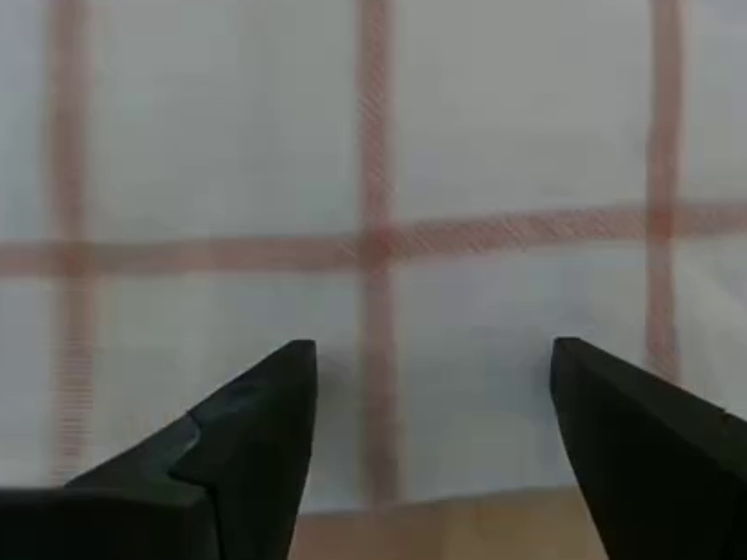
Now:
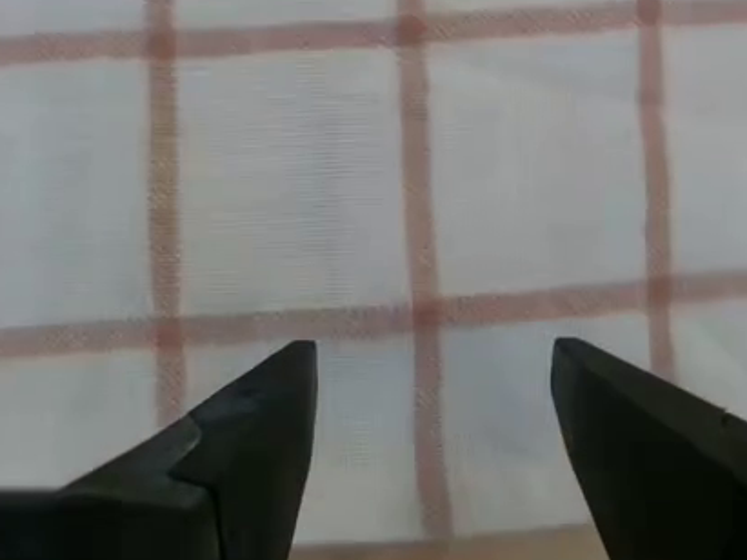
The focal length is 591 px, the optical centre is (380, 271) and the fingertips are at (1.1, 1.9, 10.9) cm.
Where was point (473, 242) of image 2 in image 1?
[436, 160]
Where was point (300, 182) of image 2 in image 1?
[234, 87]
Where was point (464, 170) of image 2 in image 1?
[428, 72]
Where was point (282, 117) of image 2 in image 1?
[211, 3]
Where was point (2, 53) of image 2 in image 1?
out of view
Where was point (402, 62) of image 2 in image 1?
out of view
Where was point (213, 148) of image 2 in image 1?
[128, 39]
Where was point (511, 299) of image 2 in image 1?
[482, 226]
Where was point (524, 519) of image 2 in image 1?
[488, 482]
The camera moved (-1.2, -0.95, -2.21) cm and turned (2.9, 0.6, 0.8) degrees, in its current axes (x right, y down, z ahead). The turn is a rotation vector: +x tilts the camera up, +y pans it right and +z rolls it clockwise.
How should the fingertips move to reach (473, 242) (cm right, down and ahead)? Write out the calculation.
Same point in image 1: (436, 160)
Lens distortion: small
Corrected for the turn = (436, 160) rotated by (-2.9, -0.6, -0.8) degrees = (428, 190)
Shift in y = 190 - 242 = -52 px
Pixels from centre = 190 - 271 = -81 px
Depth = (focal length * move down - pixels from centre * move ahead) / shift = (591 * (-0.95) - (-81) * (-2.21)) / (-52) = (-561.45 - 179.01) / (-52) = -740.46 / (-52) = 14.2 cm
Right of the camera = (x - centre x) * depth / focal length = (473 - 380) * 14.2 / 591 = 2.2 cm
Down from the camera = (y - centre y) * depth / focal length = (242 - 271) * 14.2 / 591 = -0.7 cm
From the fingertips = (right, down, depth) - fingertips = (2.2, -0.7, 14.2) - (1.1, 1.9, 10.9) = (1.1, -2.6, 3.3) cm
Would closing now pinch that exact spot? no
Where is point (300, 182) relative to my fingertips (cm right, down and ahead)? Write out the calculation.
Same point in image 1: (234, 87)
Lens distortion: small
Corrected for the turn = (234, 87) rotated by (-2.9, -0.6, -0.8) degrees = (227, 121)
Shift in x = 227 - 300 = -73 px
Pixels from centre = 227 - 380 = -153 px
Depth = (focal length * move right - pixels from centre * move ahead) / shift = (591 * (-1.2) - (-153) * (-2.21)) / (-73) = (-709.2 - 338.13) / (-73) = -1047.33 / (-73) = 14.3 cm
Right of the camera = (x - centre x) * depth / focal length = (300 - 380) * 14.3 / 591 = -1.9 cm
Down from the camera = (y - centre y) * depth / focal length = (182 - 271) * 14.3 / 591 = -2.2 cm
From the fingertips = (right, down, depth) - fingertips = (-1.9, -2.2, 14.3) - (1.1, 1.9, 10.9) = (-3.0, -4.1, 3.4) cm
Would closing now pinch that exact spot? no
